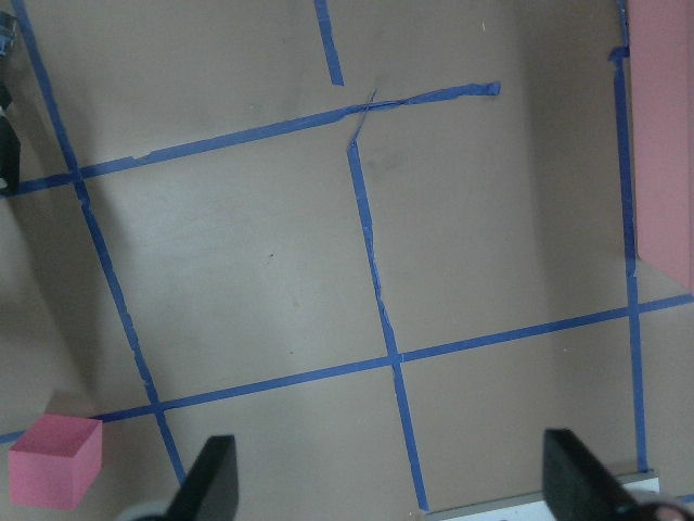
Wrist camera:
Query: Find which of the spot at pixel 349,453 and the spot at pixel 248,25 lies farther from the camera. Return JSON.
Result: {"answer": "spot at pixel 349,453"}
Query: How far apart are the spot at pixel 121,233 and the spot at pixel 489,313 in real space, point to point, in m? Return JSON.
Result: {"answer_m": 0.351}
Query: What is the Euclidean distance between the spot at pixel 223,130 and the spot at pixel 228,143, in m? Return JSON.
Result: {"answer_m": 0.011}
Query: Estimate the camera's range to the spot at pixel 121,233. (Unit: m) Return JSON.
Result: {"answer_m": 0.458}
